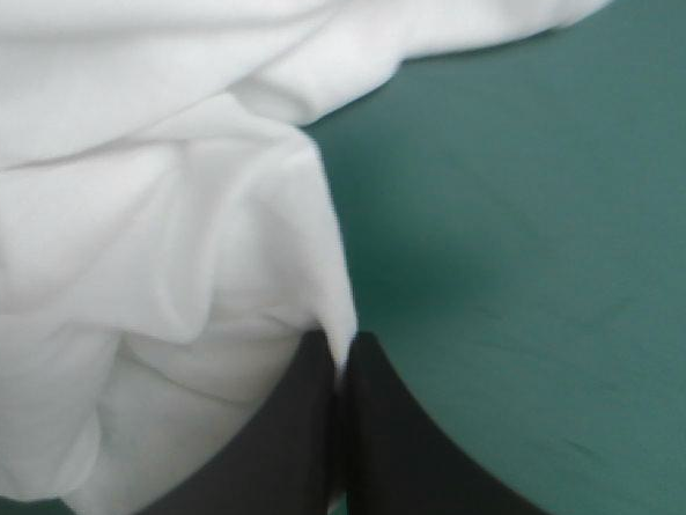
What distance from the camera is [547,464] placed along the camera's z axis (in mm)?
177

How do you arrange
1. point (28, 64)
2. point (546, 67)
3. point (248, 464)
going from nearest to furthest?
point (248, 464)
point (28, 64)
point (546, 67)

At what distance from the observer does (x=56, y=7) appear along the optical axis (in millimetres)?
105

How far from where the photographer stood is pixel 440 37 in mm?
143

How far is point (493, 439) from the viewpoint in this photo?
0.174 metres

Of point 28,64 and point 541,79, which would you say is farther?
point 541,79

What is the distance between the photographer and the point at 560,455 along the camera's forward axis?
17.6cm

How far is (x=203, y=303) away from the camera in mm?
128

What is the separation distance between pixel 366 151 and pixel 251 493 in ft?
0.334

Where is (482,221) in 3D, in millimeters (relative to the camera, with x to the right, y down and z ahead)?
(38, -10, 157)

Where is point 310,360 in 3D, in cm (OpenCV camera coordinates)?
(-0.6, 1.9, 10.5)

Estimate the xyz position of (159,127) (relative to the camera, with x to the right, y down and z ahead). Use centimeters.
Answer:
(-4.2, -3.0, 12.9)

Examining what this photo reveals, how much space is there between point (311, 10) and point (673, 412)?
15.3 centimetres

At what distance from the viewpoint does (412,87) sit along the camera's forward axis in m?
0.147

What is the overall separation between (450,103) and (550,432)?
10.1cm

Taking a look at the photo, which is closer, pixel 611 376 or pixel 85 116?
pixel 85 116

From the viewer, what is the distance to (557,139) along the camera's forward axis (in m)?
0.151

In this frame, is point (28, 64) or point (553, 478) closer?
point (28, 64)

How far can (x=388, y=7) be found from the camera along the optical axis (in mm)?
137

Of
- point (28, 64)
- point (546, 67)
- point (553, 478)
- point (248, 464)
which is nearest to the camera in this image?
point (248, 464)

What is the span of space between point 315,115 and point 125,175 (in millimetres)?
49

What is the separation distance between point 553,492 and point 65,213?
158mm

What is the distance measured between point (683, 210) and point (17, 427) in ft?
0.578
